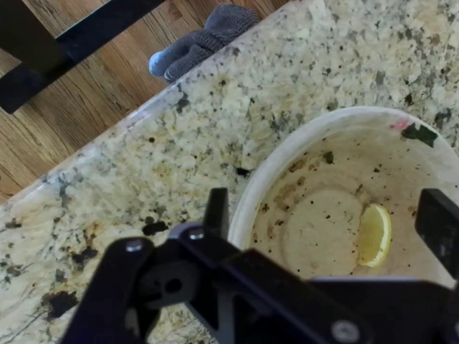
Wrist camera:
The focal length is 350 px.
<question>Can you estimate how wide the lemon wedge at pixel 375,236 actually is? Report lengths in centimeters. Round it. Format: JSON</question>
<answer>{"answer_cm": 3}</answer>
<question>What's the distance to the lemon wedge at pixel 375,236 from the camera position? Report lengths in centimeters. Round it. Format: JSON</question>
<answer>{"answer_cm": 29}</answer>
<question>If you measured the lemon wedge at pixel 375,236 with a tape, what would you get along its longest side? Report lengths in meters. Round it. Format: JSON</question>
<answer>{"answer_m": 0.05}</answer>
